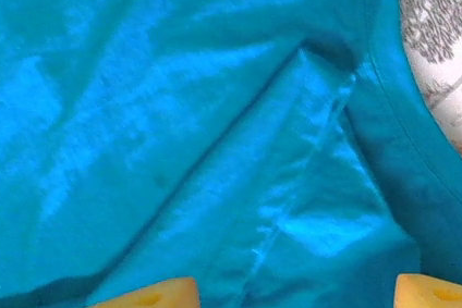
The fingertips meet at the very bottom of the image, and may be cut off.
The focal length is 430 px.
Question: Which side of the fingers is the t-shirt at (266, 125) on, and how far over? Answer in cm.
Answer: That's 1.3 centimetres left.

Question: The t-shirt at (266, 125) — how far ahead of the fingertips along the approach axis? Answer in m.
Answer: Something like 0.121 metres.

